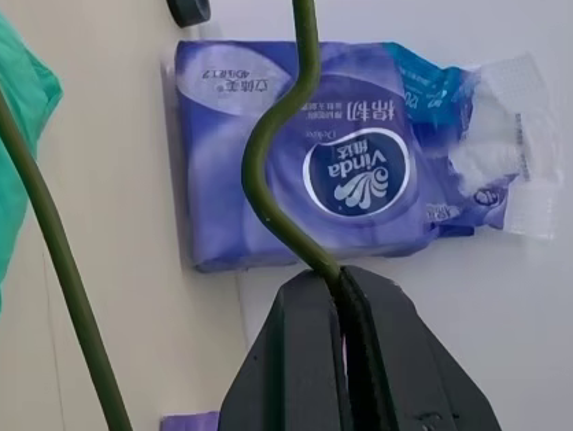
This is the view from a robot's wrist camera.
- What distance is the spot at pixel [527, 239] from the camera at, in centimeters?
- 64.3 cm
- is the spot at pixel [451, 419] more distant from the lens than the spot at pixel [203, 136]
(yes/no)
- No
- Please verify whether the lens is less than 100 cm from the spot at pixel [403, 29]. (yes/no)
- Yes
- What's the range from the camera to the spot at pixel [465, 389], in centimeters?
- 6.8 cm
- Range to the spot at pixel [374, 302], in centimeters?
- 8.2 cm
- Give an estimate of the distance between the spot at pixel [229, 404] and the spot at pixel [465, 389]. [centimeters]
- 3.0 cm
